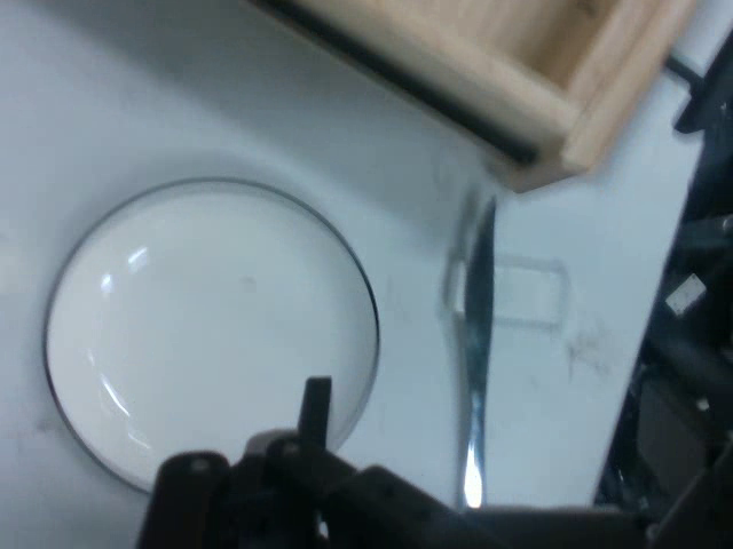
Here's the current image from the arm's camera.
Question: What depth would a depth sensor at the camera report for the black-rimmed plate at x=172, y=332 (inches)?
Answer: approximately 15.6in

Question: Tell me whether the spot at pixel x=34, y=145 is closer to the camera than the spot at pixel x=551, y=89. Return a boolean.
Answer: false

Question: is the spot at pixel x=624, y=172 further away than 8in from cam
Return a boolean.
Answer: true

